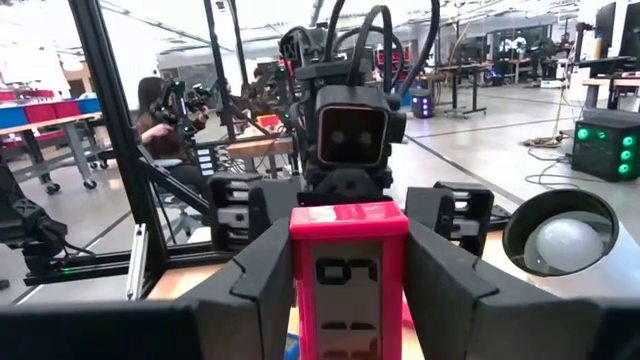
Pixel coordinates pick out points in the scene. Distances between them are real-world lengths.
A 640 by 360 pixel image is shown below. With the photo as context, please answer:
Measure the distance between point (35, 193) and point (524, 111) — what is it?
688.1 cm

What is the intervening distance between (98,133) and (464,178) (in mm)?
5129

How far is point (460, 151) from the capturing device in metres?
3.89

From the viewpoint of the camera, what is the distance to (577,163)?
3.00 meters

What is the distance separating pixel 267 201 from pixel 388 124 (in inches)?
3.56

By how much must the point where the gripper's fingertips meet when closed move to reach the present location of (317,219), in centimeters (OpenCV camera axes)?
(-1.1, -0.6, -1.2)

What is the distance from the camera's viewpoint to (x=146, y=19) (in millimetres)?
4195

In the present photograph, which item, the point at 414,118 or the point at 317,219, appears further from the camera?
the point at 414,118

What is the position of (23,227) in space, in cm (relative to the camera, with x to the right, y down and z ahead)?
(-57.3, 9.6, 62.4)

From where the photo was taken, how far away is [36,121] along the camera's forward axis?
347.3 cm

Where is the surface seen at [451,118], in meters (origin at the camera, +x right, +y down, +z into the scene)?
(2.175, -0.976, 5.300)

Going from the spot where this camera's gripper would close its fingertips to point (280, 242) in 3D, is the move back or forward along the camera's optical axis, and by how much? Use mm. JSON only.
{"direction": "back", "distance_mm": 25}

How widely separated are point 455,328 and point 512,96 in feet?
21.24

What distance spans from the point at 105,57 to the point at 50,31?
17.353 ft

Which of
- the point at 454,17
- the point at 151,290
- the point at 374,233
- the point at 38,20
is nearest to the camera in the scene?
the point at 374,233

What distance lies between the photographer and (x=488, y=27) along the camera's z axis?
5207 mm

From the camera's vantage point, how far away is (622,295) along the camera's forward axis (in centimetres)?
32.5

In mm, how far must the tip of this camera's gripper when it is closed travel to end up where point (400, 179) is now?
3220

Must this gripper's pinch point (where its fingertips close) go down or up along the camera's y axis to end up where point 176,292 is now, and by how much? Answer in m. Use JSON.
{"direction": "down", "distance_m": 0.193}

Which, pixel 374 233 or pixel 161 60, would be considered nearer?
pixel 374 233

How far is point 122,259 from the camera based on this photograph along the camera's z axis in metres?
0.69

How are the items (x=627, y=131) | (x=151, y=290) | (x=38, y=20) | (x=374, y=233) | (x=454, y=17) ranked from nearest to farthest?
1. (x=374, y=233)
2. (x=151, y=290)
3. (x=627, y=131)
4. (x=38, y=20)
5. (x=454, y=17)

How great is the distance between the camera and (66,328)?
3.5 centimetres

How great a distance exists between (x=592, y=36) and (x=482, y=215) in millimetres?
4366

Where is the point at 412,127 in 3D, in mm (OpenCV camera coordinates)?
(1472, -795, 5092)

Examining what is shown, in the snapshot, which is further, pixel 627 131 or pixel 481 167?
pixel 481 167

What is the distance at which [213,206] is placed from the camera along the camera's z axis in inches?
8.15
